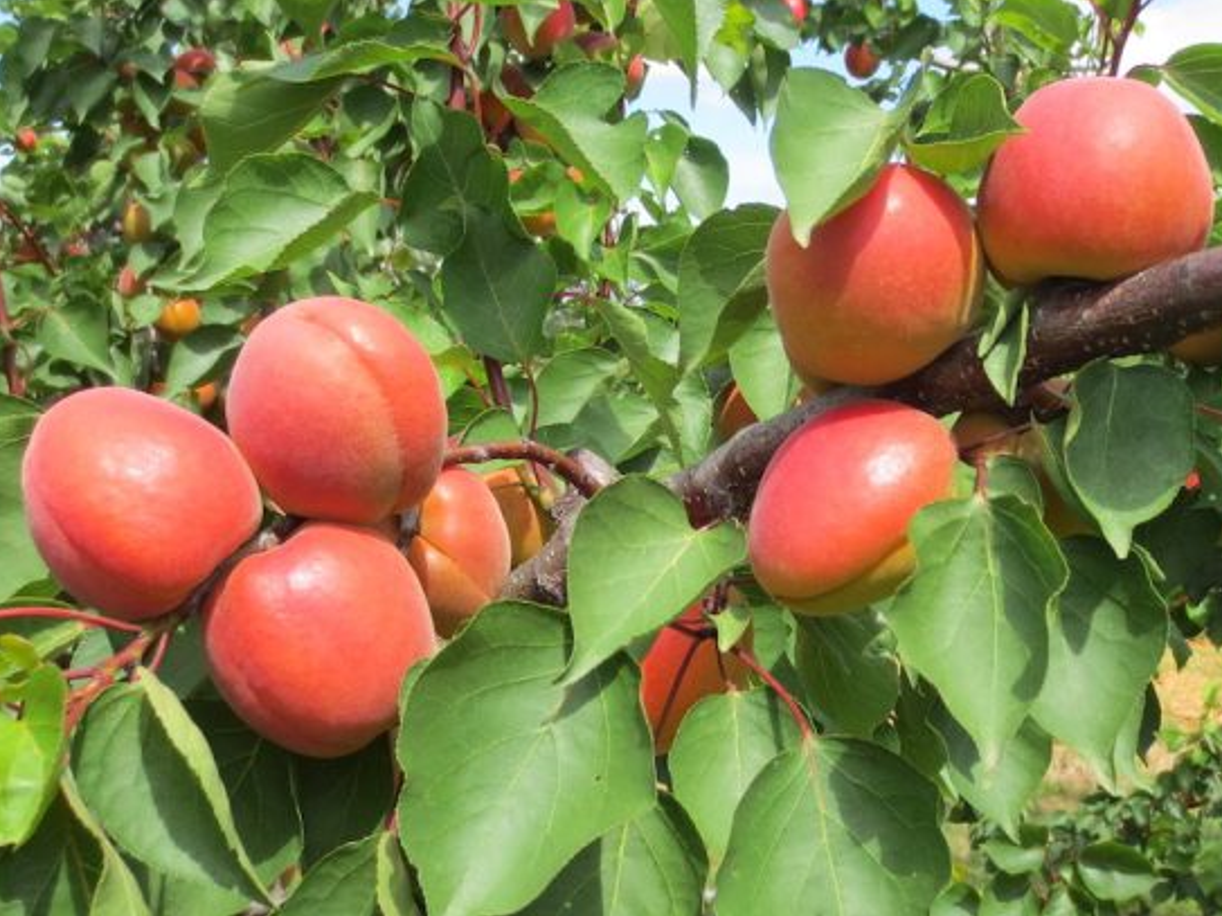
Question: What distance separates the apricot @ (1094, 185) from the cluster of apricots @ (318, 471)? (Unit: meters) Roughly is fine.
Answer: 0.19 m.

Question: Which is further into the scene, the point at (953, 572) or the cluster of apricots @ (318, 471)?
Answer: The cluster of apricots @ (318, 471).

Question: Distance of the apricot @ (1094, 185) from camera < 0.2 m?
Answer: No.

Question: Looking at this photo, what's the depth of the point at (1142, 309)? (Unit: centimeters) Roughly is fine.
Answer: 34 cm.

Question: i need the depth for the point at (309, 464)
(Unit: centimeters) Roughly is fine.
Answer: 38 cm.

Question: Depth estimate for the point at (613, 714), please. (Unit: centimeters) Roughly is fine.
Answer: 34 cm.

